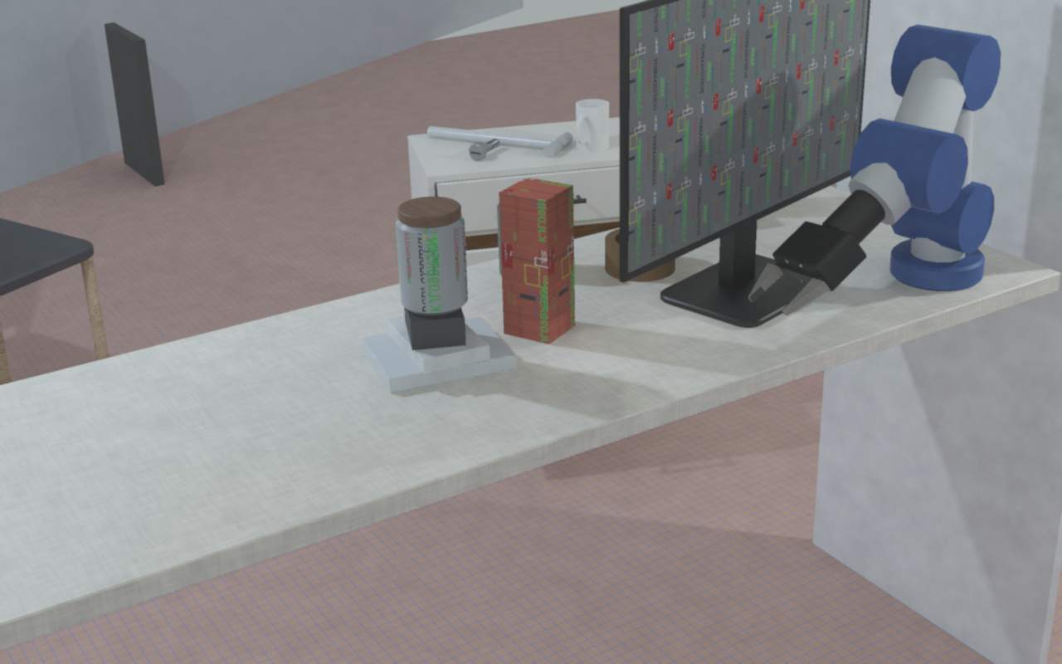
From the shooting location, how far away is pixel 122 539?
1.528 metres

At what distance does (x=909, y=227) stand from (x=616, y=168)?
109.6cm

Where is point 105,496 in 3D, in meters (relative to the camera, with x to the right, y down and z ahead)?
(-0.471, 0.183, 1.610)

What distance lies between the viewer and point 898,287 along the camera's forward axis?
208.9cm

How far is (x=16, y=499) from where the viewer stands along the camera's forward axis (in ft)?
5.281

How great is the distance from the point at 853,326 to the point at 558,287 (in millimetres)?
406

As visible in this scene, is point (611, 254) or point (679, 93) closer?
point (679, 93)

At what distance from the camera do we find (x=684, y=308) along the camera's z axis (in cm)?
203.4

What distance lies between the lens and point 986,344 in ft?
7.810

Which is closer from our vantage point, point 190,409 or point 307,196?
point 190,409

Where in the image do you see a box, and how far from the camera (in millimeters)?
[538,259], 1899 millimeters

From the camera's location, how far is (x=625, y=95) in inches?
69.14

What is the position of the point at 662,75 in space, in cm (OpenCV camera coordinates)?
(16.3, -31.7, 179.8)

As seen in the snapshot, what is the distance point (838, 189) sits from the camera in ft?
8.137

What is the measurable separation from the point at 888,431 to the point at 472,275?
90.8cm

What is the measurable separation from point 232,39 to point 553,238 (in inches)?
166.55

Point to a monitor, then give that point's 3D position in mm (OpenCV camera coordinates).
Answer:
(731,134), at (268, -264, 1945)

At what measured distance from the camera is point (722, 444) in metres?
3.282

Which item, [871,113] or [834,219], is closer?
[834,219]
